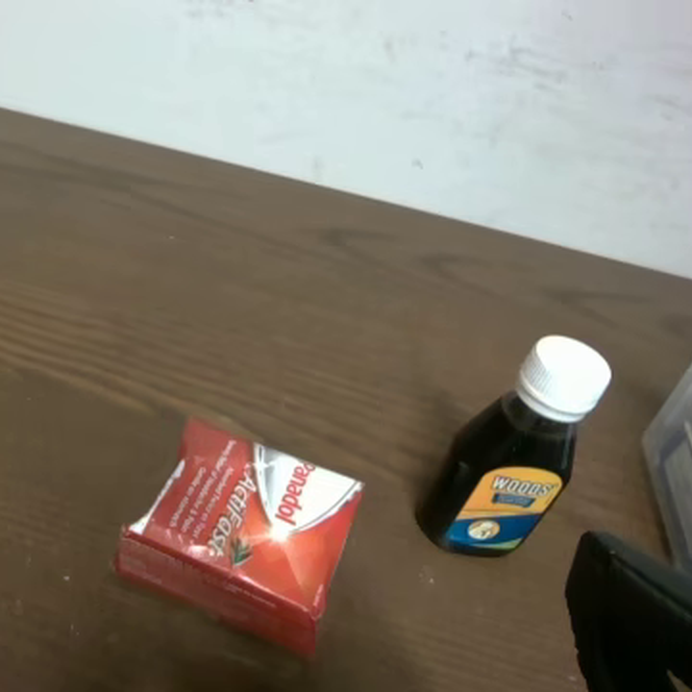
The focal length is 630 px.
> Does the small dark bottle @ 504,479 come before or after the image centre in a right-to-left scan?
Before
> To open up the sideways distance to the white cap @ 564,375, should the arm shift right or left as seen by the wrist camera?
Left
